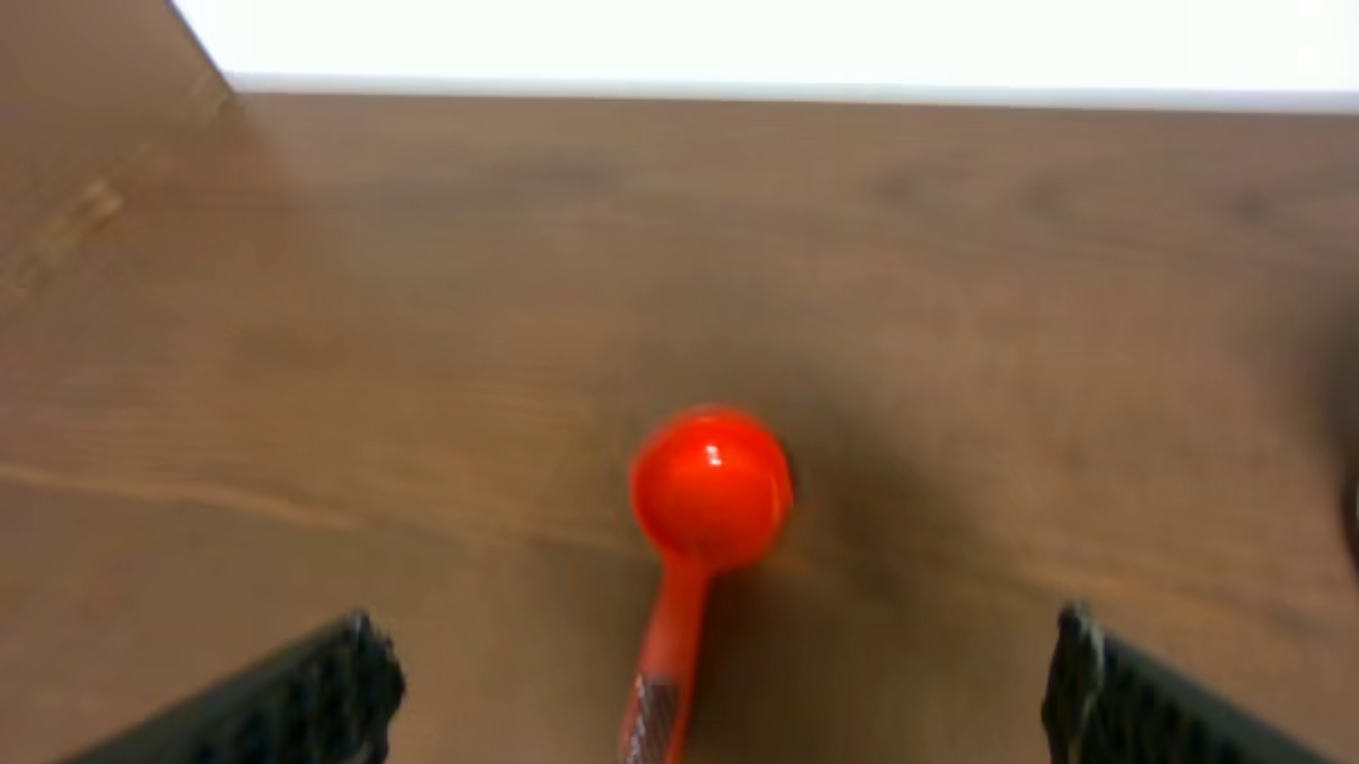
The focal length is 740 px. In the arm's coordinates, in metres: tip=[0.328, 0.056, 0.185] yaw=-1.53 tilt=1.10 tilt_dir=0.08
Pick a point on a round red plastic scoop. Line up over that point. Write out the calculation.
Round red plastic scoop: pixel (708, 472)
Going straight down, the gripper lands: below the picture
Error right in the picture ≈ -0.021 m
Error up in the picture ≈ 0.133 m
Picture right, in the arm's axes = (cos(yaw), sin(yaw)) = (cos(-1.53), sin(-1.53)) = (0.041, -0.999)
Picture up, in the arm's axes = (-sin(yaw), cos(yaw)) = (0.999, 0.041)
Move = error right × picture right + error up × picture up = -0.021 × (0.041, -0.999) + 0.133 × (0.999, 0.041) = (0.132, 0.026) m
New position = tip + move = (0.328, 0.056) + (0.132, 0.026) = (0.460, 0.082) m
Length of the move = √(0.132² + 0.026²) = 0.135 m
Lined up to begin with (within 0.02 m)? 0.135 ≥ 0.02, so no
